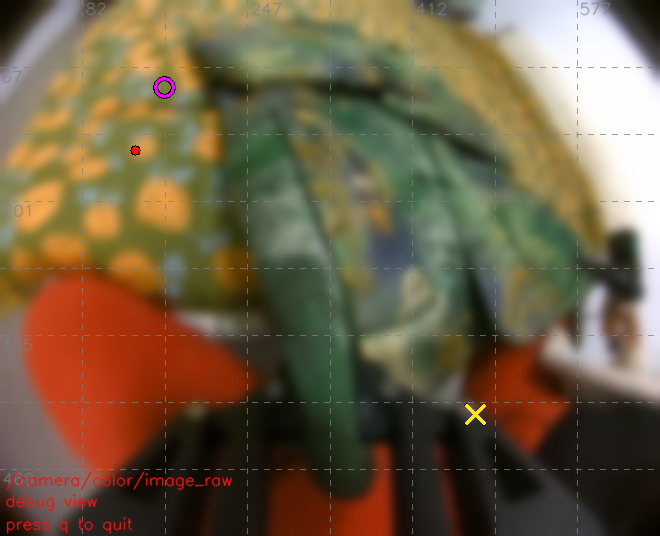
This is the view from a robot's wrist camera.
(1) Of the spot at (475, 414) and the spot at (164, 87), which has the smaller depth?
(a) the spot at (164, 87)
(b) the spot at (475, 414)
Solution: b
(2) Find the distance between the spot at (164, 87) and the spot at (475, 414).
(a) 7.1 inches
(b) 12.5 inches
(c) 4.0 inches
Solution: b
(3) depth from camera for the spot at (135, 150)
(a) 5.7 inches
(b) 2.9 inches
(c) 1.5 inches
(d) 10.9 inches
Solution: a
